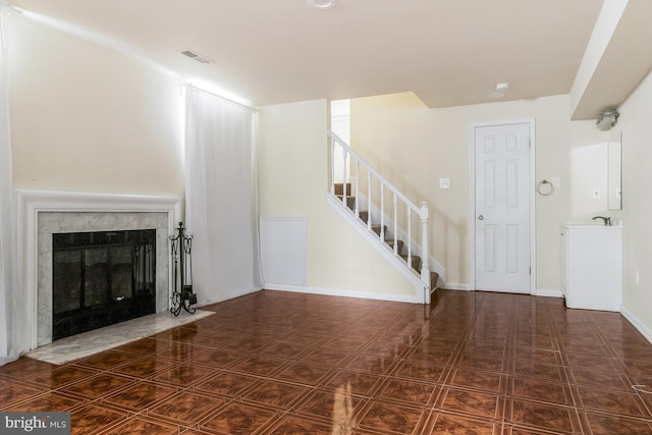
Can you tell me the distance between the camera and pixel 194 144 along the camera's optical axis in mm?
4297

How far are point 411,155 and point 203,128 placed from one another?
2.77m

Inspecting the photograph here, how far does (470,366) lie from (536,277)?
2.83 metres

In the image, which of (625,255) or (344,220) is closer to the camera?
(625,255)

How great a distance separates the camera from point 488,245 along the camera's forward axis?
16.9 ft

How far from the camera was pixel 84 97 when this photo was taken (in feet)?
10.8

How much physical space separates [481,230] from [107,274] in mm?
4266

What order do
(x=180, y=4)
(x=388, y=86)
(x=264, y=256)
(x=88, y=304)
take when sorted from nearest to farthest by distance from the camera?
(x=180, y=4) → (x=88, y=304) → (x=388, y=86) → (x=264, y=256)

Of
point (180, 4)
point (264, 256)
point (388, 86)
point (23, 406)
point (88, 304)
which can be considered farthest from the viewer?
point (264, 256)

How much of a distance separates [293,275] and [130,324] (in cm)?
212

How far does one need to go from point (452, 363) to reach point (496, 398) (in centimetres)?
53

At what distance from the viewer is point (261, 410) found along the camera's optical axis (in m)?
2.02

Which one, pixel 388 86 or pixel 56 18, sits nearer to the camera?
pixel 56 18

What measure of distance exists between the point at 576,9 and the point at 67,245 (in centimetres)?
411

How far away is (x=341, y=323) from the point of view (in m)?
3.63

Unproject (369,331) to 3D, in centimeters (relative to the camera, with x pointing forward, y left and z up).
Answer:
(338, -37, -96)

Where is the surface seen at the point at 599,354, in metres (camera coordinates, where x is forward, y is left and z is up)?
(2.80, -1.91, -0.95)

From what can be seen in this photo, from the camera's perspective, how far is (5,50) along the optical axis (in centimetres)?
269

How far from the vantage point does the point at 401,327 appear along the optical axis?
351 centimetres

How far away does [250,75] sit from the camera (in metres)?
4.12

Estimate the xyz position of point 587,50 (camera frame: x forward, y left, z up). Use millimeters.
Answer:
(3340, -2178, 1392)

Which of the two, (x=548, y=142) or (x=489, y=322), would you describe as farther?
(x=548, y=142)

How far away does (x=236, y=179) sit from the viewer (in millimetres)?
4965
